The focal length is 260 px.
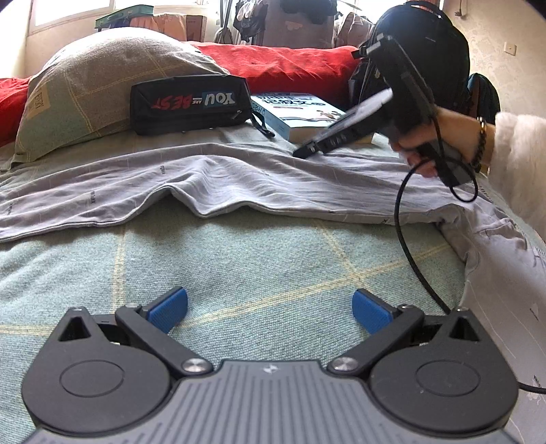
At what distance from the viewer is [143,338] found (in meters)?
0.07

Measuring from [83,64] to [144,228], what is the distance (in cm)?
39.8

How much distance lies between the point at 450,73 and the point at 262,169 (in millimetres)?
611

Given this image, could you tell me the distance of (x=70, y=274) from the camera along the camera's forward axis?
13.4cm

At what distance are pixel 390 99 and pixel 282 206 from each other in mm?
147

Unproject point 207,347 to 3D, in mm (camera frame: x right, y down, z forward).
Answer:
(-32, 60, 119)

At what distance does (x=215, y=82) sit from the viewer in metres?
0.38

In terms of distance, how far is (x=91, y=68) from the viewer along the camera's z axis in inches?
11.53

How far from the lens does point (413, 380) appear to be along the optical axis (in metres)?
0.04

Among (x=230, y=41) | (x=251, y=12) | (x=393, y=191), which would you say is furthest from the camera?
(x=230, y=41)

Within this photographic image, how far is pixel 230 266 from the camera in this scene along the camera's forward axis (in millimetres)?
165

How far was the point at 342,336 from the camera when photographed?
0.435 feet

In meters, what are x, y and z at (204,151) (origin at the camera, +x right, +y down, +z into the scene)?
(-0.079, -0.097, 0.294)

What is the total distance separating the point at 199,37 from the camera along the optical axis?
1.25 metres

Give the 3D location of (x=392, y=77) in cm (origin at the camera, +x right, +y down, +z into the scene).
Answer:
(11.2, -14.0, 18.1)

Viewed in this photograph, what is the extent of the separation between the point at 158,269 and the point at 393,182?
280 mm

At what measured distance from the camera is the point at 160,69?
34.3cm

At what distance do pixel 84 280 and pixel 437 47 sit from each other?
0.80 m

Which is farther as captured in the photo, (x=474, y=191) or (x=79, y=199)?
(x=474, y=191)

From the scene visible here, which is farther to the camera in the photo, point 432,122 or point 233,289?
point 432,122

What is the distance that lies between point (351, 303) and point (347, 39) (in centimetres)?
205.3

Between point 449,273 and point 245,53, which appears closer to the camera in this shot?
point 449,273

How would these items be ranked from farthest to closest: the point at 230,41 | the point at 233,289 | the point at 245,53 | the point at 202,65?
1. the point at 230,41
2. the point at 245,53
3. the point at 202,65
4. the point at 233,289
